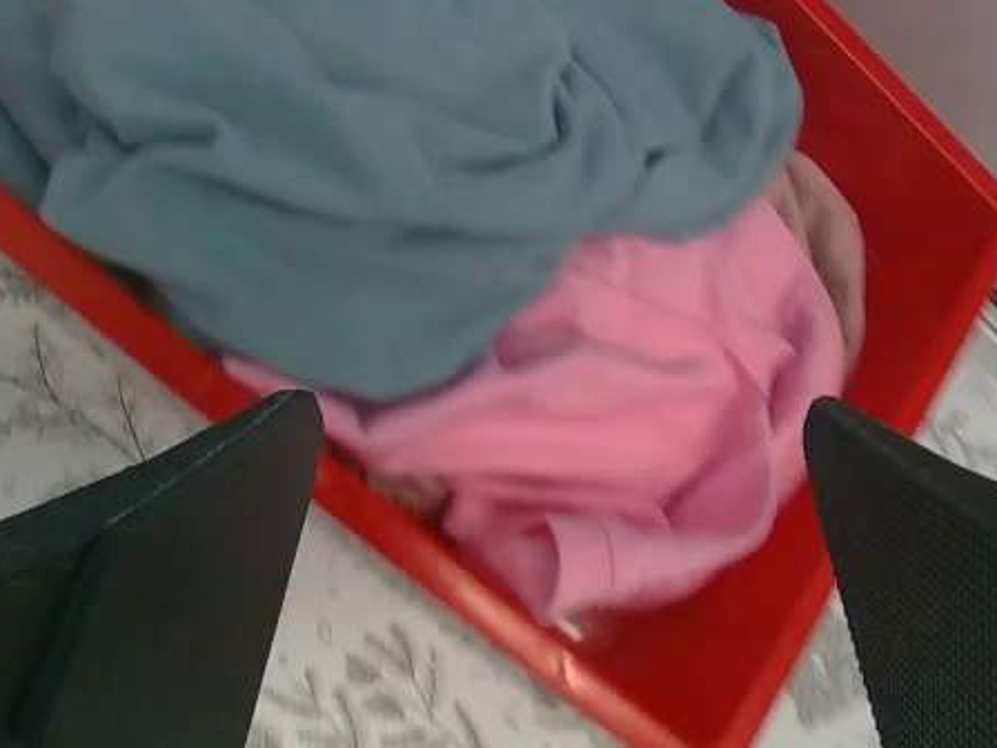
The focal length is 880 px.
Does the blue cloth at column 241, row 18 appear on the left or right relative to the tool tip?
I'm going with left.
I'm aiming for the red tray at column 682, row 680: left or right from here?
Right, as far as I can tell.
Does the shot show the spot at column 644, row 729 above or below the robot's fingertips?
In the shot, the spot at column 644, row 729 is below the robot's fingertips.
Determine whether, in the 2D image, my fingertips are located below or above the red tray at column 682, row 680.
The fingertips appear above the red tray at column 682, row 680 in the 2D image.
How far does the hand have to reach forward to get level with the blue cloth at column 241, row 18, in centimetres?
Something like 13.7 centimetres.
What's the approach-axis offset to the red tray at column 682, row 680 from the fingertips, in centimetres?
2.1 centimetres in the pointing direction.
